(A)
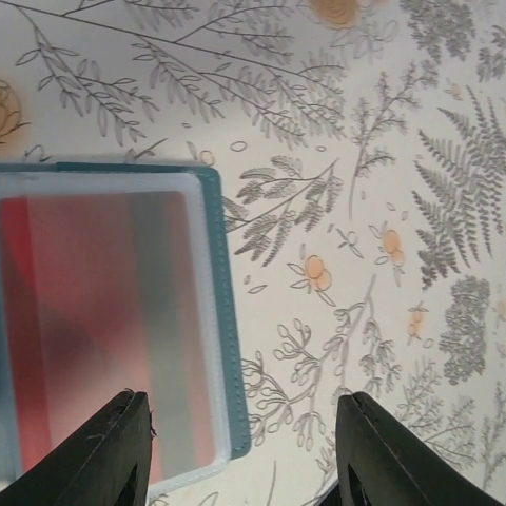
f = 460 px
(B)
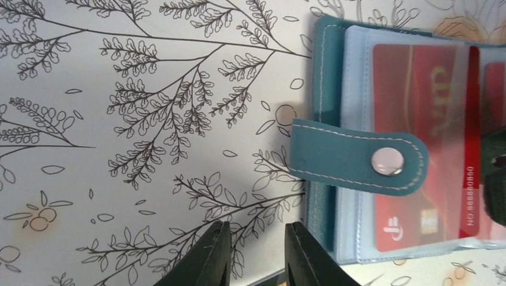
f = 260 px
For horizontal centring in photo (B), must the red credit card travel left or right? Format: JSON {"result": "left"}
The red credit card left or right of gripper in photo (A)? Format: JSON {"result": "left"}
